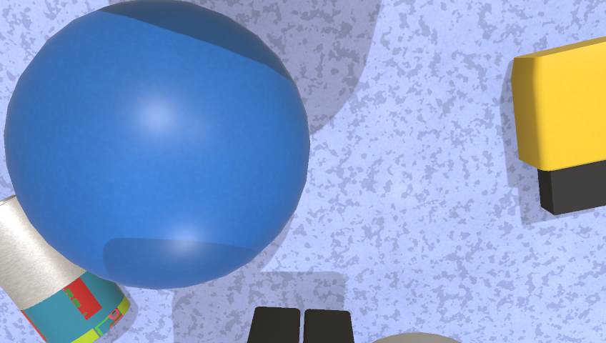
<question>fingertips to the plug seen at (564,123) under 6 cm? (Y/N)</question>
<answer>N.</answer>
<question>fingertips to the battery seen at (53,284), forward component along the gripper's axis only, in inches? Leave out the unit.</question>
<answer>0.9</answer>
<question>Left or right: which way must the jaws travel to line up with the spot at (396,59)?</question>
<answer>right</answer>
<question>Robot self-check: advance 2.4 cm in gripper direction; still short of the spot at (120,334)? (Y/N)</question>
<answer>Y.</answer>
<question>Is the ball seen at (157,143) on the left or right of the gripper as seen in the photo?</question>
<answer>left</answer>
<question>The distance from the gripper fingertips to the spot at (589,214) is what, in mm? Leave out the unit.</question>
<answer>105</answer>
